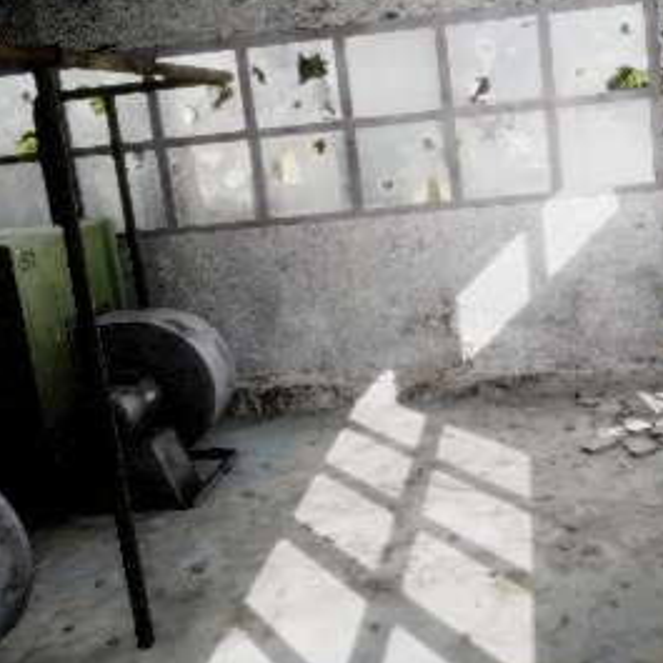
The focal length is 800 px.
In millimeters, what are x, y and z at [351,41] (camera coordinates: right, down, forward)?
(429, -5543, 14815)

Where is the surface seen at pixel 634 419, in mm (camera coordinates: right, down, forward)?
(3574, 1010, 9092)

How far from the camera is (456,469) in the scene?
29.2ft

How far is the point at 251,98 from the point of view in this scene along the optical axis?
1054 centimetres

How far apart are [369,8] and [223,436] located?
5843 millimetres

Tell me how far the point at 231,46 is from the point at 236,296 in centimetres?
334

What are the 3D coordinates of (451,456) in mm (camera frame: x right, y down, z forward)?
(1424, 1389, 9218)

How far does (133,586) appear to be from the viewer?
6.65 meters

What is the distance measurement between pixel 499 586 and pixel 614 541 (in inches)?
45.7

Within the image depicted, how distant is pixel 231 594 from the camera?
24.0ft

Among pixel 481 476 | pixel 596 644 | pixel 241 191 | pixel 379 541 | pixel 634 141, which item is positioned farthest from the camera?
pixel 634 141

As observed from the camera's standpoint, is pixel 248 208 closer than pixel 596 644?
No

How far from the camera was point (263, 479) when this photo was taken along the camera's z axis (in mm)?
9503

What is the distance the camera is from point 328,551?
7.70 metres

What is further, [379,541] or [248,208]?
[248,208]

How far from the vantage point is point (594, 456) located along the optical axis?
859 centimetres

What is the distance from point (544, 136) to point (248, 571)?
27.1 meters

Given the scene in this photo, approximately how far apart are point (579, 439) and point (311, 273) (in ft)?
13.7

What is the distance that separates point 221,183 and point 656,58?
89.0ft

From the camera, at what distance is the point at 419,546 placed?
7.48m

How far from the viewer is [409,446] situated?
970 cm

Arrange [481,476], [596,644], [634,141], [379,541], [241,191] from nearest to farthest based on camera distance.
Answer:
[596,644] < [379,541] < [481,476] < [241,191] < [634,141]
